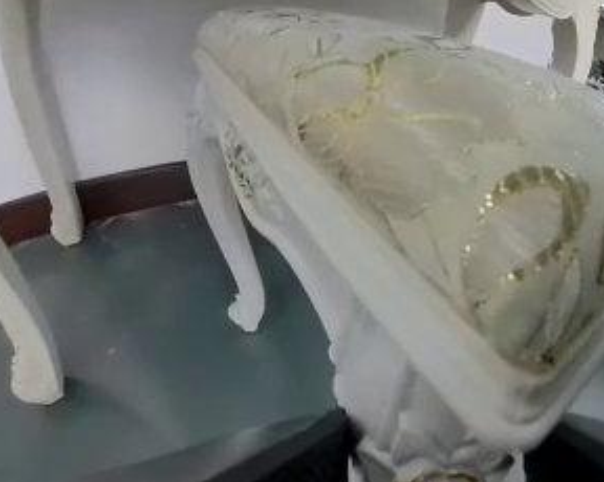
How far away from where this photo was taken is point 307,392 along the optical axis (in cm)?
45.7

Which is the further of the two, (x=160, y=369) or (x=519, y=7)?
(x=160, y=369)

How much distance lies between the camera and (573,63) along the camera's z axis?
0.392m

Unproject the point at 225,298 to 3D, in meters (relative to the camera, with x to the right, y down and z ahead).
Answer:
(-0.141, 0.103, 0.602)

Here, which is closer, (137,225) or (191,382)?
(191,382)

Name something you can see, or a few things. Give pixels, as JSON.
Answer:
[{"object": "stool", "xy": [447, 179]}]

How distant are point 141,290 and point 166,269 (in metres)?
0.063

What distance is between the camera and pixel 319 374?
479 millimetres

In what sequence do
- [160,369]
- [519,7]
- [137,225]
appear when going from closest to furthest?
[519,7]
[160,369]
[137,225]

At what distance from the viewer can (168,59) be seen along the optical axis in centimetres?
61.8

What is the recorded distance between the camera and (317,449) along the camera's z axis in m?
0.070

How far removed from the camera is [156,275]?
25.52 inches

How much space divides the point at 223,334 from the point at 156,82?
1.655 ft

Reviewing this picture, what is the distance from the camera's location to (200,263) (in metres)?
0.669

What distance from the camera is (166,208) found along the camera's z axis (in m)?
0.799

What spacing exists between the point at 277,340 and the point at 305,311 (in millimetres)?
73

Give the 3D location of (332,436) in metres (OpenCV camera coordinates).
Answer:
(0.005, 0.049, 0.073)

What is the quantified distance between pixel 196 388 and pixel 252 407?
9.4cm
